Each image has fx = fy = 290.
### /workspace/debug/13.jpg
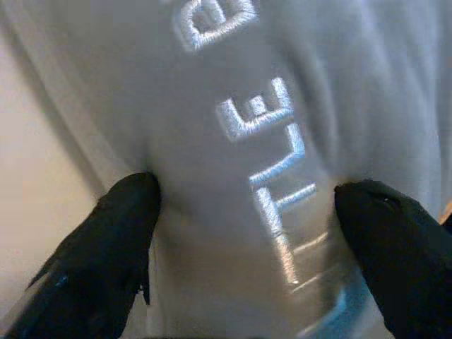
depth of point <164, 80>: 3 inches
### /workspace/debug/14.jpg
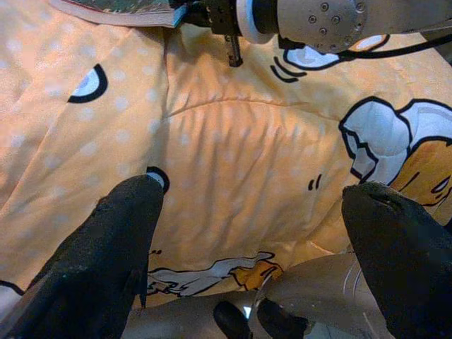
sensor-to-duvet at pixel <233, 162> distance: 11 inches
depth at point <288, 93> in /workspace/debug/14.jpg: 13 inches
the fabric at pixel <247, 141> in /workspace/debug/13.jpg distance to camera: 3 inches
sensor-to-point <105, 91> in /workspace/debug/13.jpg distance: 3 inches
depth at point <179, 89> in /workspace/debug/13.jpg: 3 inches
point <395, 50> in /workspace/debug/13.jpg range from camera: 4 inches
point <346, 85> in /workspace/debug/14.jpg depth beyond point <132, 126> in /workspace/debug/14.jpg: 5 inches
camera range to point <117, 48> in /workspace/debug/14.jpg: 10 inches
